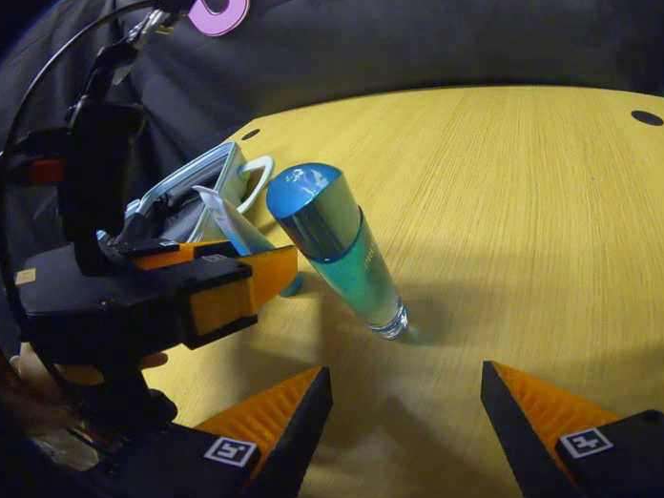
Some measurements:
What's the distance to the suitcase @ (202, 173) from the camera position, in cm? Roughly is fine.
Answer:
From where the picture was taken, the suitcase @ (202, 173) is about 52 centimeters away.
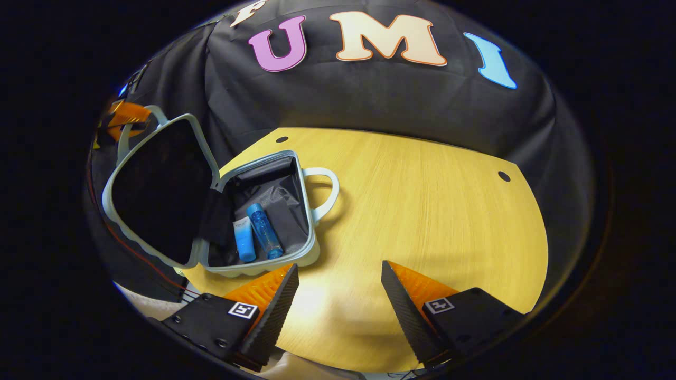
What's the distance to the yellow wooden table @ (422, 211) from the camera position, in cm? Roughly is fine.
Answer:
From where the picture was taken, the yellow wooden table @ (422, 211) is about 34 centimeters away.
